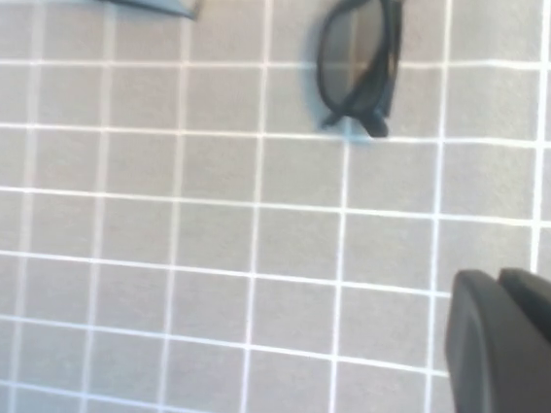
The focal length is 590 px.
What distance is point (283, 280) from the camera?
33.4cm

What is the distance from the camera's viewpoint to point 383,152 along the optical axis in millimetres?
325

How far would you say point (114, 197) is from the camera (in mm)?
361

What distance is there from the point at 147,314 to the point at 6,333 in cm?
9.7

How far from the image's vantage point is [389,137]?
32.4 cm

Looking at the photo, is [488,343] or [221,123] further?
[221,123]

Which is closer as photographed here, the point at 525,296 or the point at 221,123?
the point at 525,296

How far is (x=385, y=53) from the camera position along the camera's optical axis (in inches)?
12.76

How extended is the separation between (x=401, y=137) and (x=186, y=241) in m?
0.138

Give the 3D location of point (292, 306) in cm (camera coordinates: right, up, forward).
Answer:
(1.0, -5.6, 33.2)

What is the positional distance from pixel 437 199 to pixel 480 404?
0.858 feet

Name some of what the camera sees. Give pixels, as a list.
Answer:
- glasses (357, 55)

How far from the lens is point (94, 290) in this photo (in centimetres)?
36.1

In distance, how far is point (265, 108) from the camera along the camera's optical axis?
0.341 metres

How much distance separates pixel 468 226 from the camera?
312 mm

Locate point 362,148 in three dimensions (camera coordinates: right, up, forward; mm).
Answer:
(48, 32, 327)

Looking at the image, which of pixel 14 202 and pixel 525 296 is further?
pixel 14 202

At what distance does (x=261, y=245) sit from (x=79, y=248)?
11.6 cm
